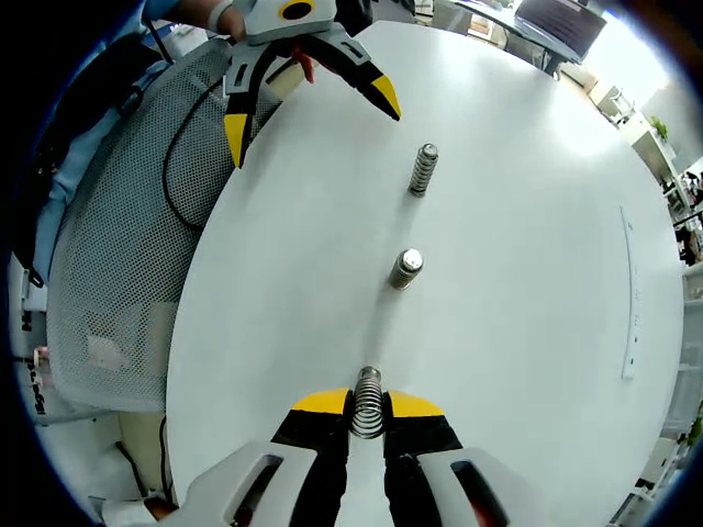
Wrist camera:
### Is the spring at pixel x=367, y=403 less than 5 cm away from where the picture was taken?
No.

### What's the camera depth reading for the spot at pixel x=389, y=202? Answer in a sentence.
By my estimate, the spot at pixel x=389, y=202 is 19.8 cm from the camera.

### how much farther is the spot at pixel x=394, y=149 compared to the spot at pixel x=532, y=374
Answer in a sentence.
Compared with the spot at pixel x=532, y=374, the spot at pixel x=394, y=149 is farther from the lens by 4.6 cm.

### Please estimate how far the spot at pixel x=532, y=374 lies from the spot at pixel x=394, y=149. Answer in a sentence.
Between the spot at pixel x=532, y=374 and the spot at pixel x=394, y=149, the distance is 26.1 cm.

